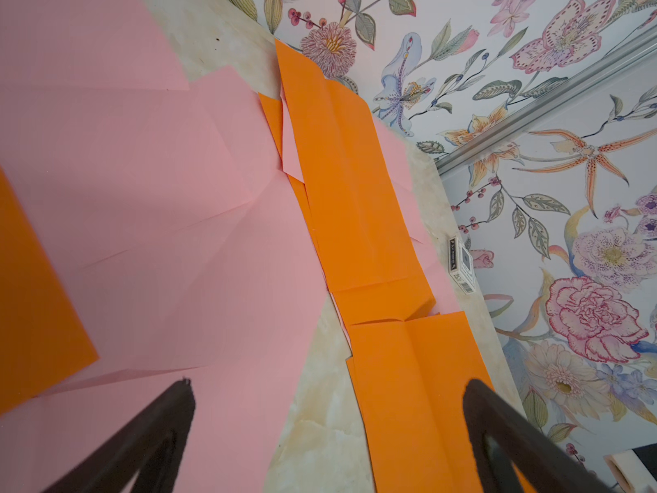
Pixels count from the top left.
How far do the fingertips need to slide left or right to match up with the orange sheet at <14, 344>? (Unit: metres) Estimate: 0.135 metres to the left.
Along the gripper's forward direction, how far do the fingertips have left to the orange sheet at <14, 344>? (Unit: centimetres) 2.4 centimetres or so.
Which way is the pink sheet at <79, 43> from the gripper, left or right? Left.
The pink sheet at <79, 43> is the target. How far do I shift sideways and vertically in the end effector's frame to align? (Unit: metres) The gripper should go 0.168 metres to the left and 0.115 metres up.
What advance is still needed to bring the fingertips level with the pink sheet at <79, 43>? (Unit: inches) Roughly 6.2 inches ahead of the tips.
